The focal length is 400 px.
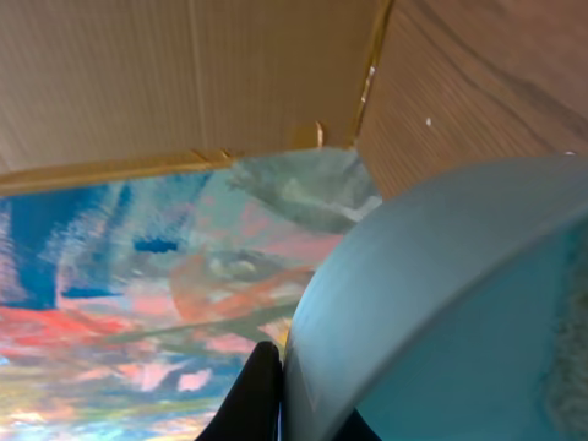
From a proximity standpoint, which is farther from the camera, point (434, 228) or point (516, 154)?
point (516, 154)

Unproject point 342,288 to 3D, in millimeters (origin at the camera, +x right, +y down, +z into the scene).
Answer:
(10, 14, 84)

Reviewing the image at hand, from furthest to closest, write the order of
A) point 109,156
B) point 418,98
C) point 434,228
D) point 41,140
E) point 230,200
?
point 230,200
point 109,156
point 41,140
point 418,98
point 434,228

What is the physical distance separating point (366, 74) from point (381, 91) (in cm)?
2.7

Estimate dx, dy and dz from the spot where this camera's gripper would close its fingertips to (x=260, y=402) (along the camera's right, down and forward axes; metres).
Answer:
(-0.003, -0.004, -0.030)

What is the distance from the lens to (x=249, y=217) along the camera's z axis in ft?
1.865

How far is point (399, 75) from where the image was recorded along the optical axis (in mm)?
366

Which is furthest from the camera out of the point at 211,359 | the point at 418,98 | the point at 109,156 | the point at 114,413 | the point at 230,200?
the point at 114,413

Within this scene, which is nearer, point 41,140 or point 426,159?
point 426,159

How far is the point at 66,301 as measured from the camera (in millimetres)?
615

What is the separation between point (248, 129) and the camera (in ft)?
1.423

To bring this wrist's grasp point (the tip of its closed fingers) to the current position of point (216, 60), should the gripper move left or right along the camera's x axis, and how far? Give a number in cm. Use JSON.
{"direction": "left", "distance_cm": 6.9}

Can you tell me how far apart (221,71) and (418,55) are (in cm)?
17.7

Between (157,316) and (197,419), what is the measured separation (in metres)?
0.790

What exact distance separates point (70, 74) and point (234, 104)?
0.487ft

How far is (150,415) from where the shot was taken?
3.851ft

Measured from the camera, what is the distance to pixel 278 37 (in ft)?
1.185

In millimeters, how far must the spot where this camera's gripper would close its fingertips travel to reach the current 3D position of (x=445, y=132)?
272

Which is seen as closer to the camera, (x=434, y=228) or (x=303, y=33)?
(x=434, y=228)

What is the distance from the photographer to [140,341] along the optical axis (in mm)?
787

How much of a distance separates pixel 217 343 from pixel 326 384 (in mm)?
876

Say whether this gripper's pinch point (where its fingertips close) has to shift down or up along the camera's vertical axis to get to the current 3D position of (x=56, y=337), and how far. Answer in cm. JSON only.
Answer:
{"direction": "down", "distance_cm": 17.3}

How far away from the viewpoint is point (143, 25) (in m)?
0.322

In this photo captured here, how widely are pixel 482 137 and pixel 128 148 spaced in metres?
0.334

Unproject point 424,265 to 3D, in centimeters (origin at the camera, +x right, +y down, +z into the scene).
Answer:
(2.2, 0.8, 6.9)

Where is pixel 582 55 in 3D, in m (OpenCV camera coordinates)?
(0.145, -0.083, 0.201)

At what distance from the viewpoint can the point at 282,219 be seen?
0.594 meters
